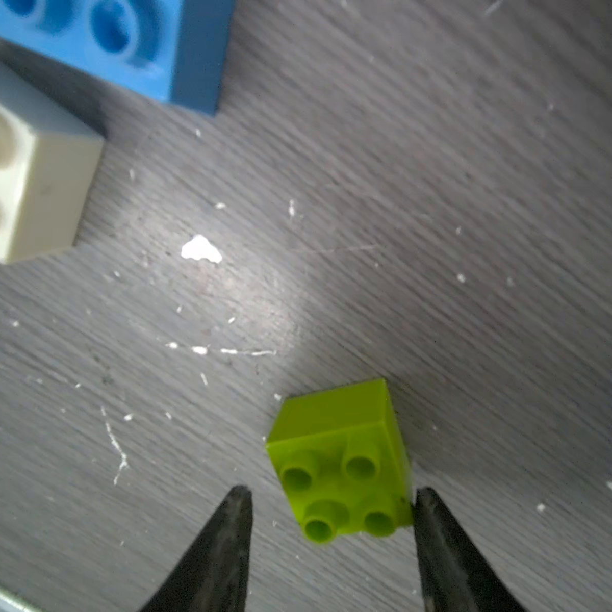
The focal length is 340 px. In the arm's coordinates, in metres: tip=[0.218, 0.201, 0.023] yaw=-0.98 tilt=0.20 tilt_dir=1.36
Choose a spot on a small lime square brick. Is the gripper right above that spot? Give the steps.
Small lime square brick: pixel (343, 462)
Where the gripper would land: (368, 505)
Error right in the picture ≈ -0.005 m
Error up in the picture ≈ 0.021 m
Picture right, in the arm's axes = (cos(yaw), sin(yaw)) = (cos(-0.98), sin(-0.98)) = (0.557, -0.830)
Picture up, in the arm's axes = (-sin(yaw), cos(yaw)) = (0.830, 0.557)
Move = error right · picture right + error up · picture up = -0.005 · (0.557, -0.830) + 0.021 · (0.830, 0.557) = (0.015, 0.016) m
Goal = tip + move = (0.218, 0.201) + (0.015, 0.016) = (0.233, 0.217) m
Length of the move = √(0.015² + 0.016²) = 0.022 m
Lined up (within 0.02 m)? 0.022 ≥ 0.02, so no
